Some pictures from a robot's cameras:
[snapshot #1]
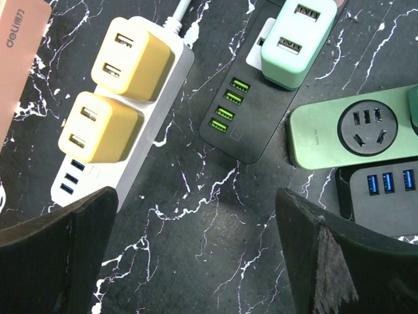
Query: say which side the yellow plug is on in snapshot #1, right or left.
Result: left
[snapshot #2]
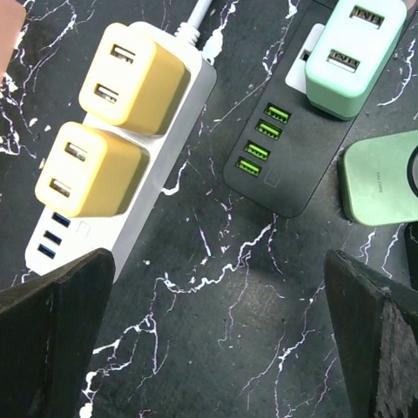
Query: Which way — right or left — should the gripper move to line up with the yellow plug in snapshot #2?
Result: left
